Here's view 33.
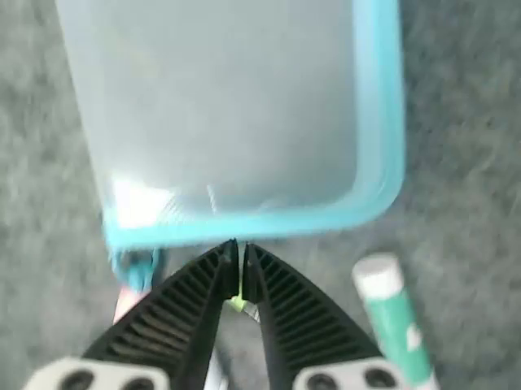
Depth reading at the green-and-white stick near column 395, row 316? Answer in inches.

Estimated at 6.3 inches.

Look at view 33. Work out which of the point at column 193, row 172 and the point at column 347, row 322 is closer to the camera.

The point at column 347, row 322 is in front.

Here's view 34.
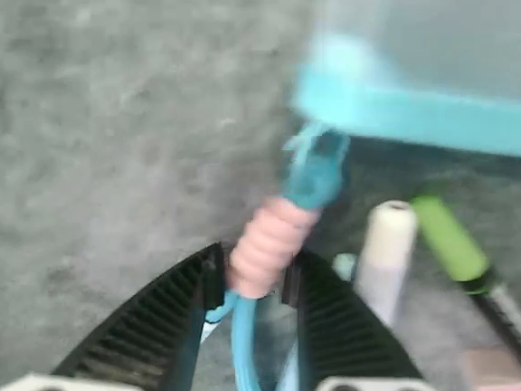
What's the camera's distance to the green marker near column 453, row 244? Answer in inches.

I'd say 4.5 inches.

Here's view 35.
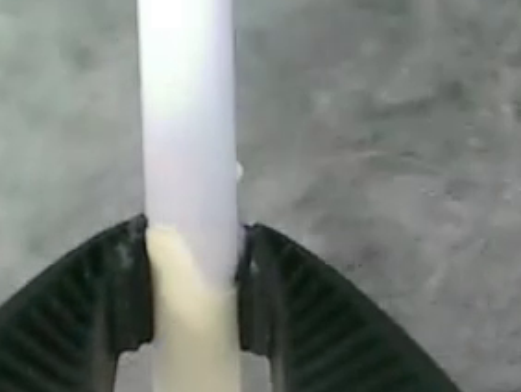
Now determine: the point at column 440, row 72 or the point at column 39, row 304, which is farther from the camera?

The more distant is the point at column 440, row 72.

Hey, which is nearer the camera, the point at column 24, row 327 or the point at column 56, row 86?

The point at column 24, row 327, it seems.

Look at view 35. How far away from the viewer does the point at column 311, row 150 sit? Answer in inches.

Around 6.6 inches.

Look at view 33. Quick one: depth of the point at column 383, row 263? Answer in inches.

Approximately 6.5 inches.

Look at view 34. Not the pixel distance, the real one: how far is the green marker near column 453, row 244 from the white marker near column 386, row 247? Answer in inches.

Looks like 0.8 inches.

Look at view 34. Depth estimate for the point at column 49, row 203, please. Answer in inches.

Close to 4.7 inches.

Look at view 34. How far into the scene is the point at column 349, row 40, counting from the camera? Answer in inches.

Roughly 4.0 inches.

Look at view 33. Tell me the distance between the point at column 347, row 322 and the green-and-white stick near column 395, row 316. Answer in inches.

Around 3.1 inches.

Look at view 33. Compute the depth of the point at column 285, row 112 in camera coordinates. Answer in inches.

Roughly 6.5 inches.

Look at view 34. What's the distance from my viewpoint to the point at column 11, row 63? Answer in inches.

That's 4.1 inches.

